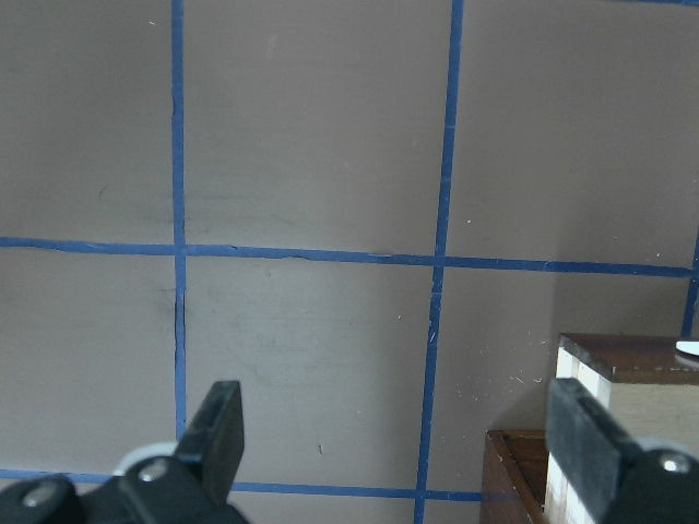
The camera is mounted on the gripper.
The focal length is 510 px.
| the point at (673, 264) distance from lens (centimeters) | 47 |
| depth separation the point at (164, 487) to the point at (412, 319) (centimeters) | 39 |
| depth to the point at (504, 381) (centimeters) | 49 |
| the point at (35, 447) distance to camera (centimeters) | 50 |
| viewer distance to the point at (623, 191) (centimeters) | 46 |
